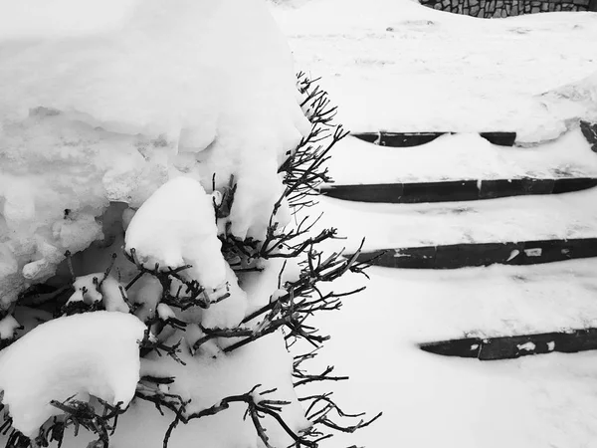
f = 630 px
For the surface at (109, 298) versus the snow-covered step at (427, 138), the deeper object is the snow-covered step at (427, 138).
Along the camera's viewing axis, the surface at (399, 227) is 14.3 feet out.
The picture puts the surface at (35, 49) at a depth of 6.3 feet.
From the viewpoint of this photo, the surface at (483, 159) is 16.0 feet away.
